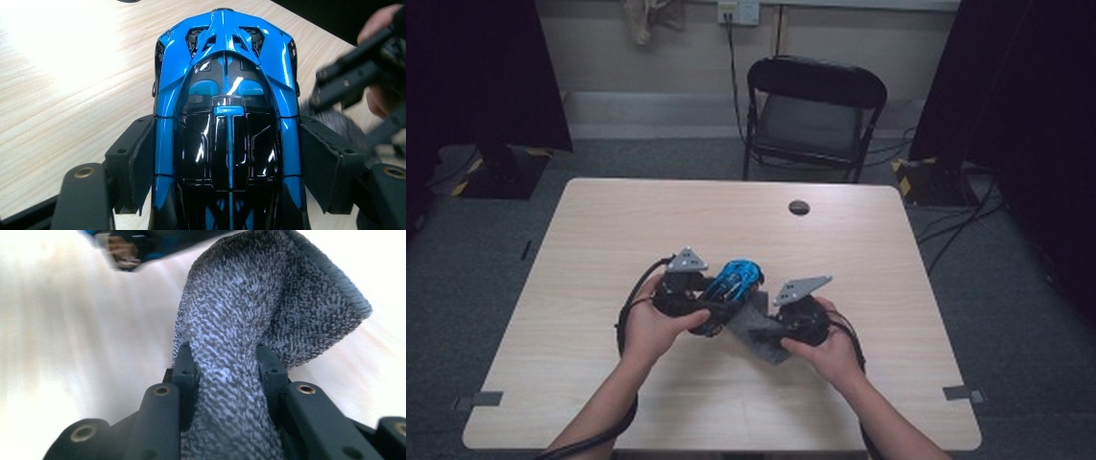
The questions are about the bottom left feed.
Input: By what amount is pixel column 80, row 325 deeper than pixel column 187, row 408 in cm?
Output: 12.0 cm
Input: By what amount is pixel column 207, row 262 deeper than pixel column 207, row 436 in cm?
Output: 3.3 cm
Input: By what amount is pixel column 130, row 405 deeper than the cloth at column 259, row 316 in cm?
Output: 5.7 cm
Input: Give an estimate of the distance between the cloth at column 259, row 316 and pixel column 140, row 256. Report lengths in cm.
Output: 6.4 cm
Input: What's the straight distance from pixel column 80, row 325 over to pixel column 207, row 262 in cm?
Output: 15.1 cm
